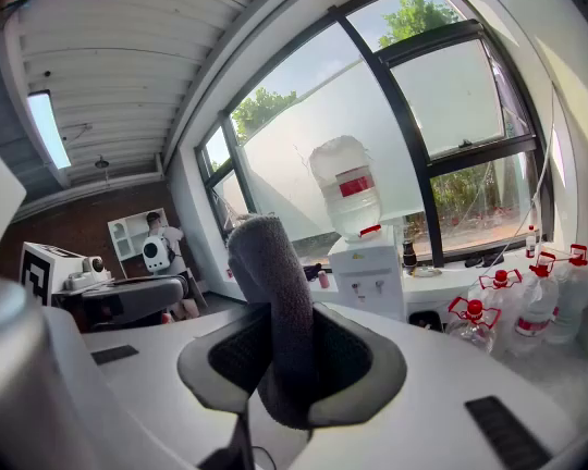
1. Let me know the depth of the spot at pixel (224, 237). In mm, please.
2597 mm.
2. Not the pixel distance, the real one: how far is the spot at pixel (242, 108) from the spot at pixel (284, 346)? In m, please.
2.245 m.
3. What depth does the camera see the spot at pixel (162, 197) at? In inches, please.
102.3 in.
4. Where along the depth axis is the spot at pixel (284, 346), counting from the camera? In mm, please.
90 mm.
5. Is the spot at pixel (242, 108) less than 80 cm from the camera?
No.
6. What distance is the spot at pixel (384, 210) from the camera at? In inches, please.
46.0 in.
